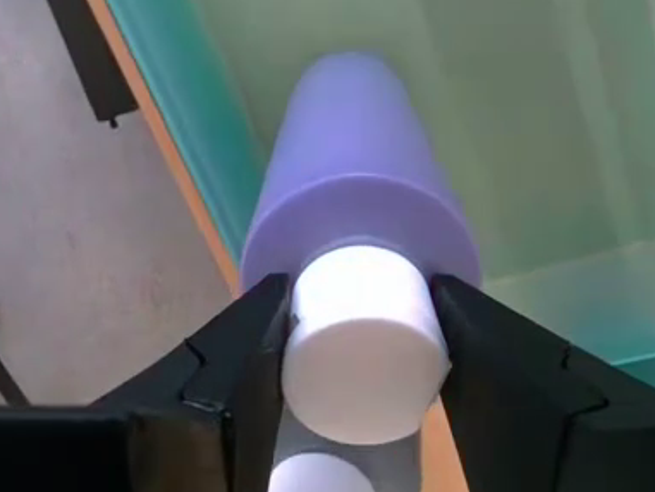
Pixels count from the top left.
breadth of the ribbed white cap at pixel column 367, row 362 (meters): 0.024
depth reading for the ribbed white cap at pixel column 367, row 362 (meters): 0.087
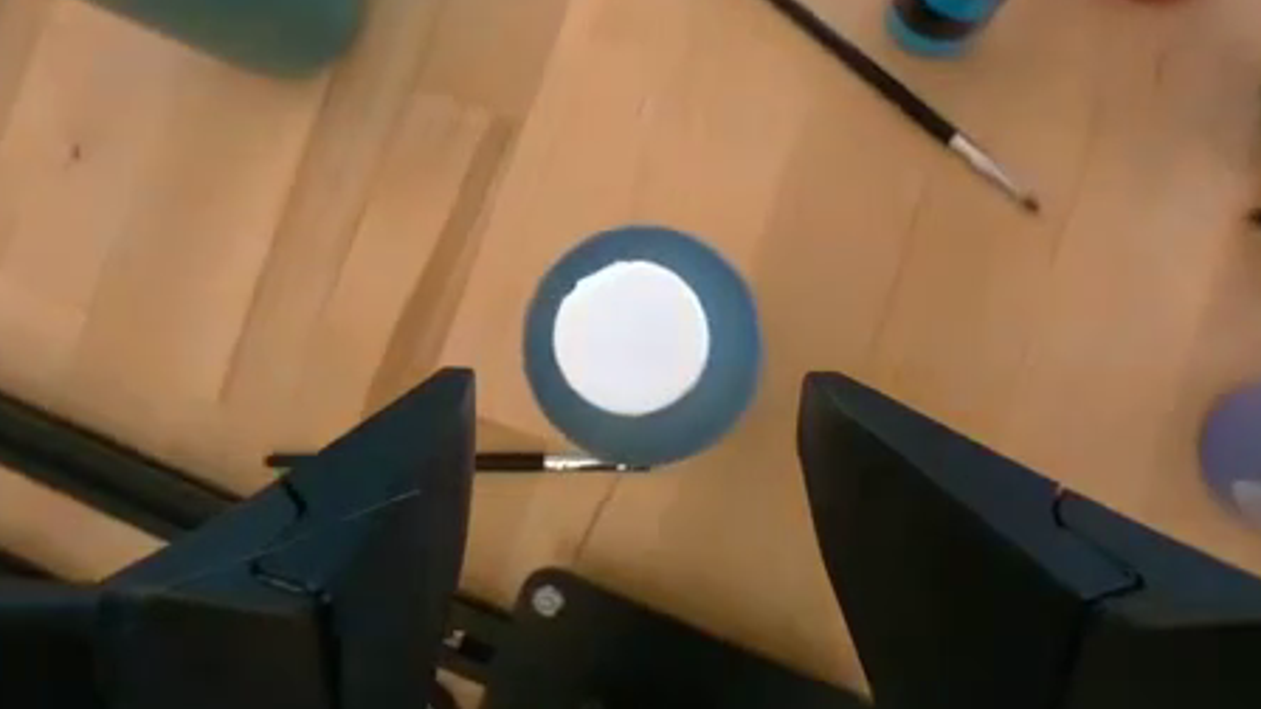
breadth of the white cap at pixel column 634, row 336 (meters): 0.026
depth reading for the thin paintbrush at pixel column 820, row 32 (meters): 0.321
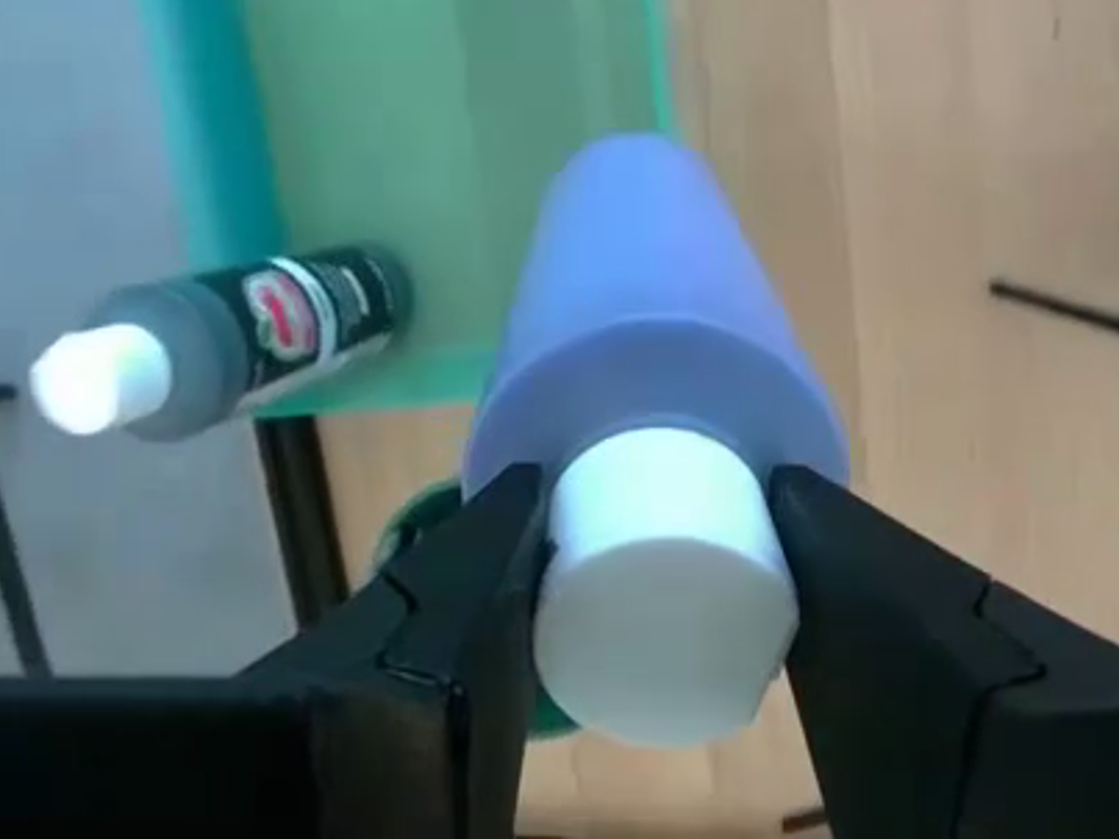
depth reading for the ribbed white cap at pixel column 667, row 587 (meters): 0.087
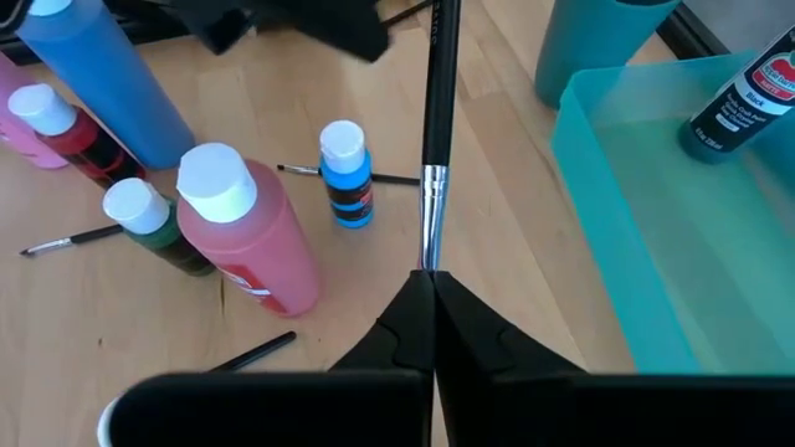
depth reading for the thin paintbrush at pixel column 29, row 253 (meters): 0.312
